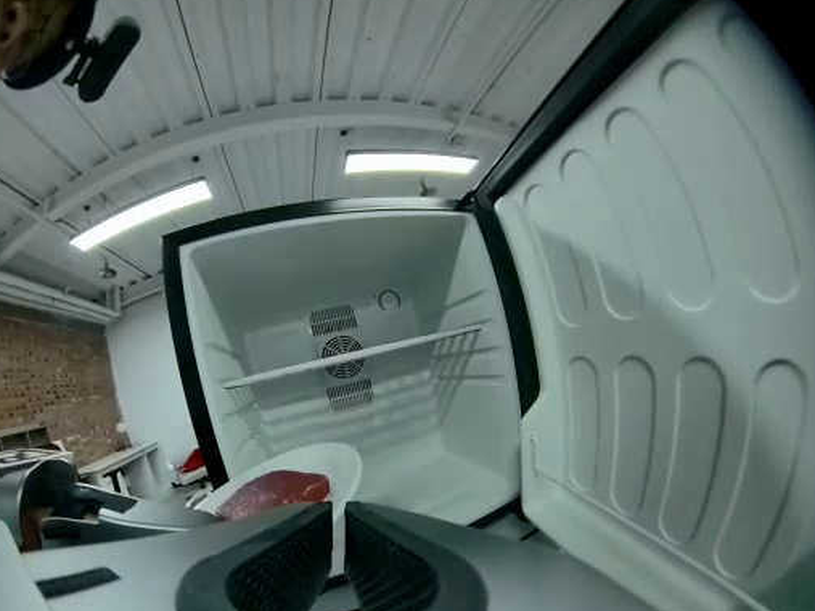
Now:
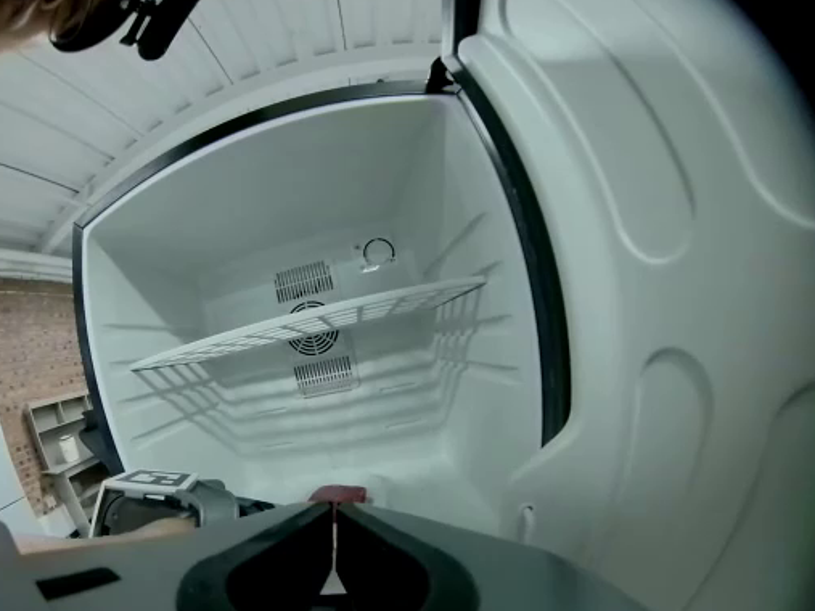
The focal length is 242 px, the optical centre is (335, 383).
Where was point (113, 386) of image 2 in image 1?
[219, 400]
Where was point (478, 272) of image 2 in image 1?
[478, 322]
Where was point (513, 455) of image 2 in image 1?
[504, 427]
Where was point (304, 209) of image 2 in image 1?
[353, 267]
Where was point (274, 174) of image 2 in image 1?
[353, 243]
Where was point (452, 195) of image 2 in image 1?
[460, 274]
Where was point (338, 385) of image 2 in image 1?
[362, 401]
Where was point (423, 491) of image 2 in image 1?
[437, 473]
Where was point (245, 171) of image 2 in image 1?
[339, 238]
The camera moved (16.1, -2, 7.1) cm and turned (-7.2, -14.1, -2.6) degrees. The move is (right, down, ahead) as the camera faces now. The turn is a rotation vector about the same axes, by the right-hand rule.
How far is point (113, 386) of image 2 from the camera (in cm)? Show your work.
Same point in image 1: (219, 400)
Lens distortion: too large to triangulate
Estimated depth ≈ 19.2 cm
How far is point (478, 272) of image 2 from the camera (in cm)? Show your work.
Same point in image 1: (478, 322)
Lens distortion: too large to triangulate
Estimated depth ≈ 18.1 cm
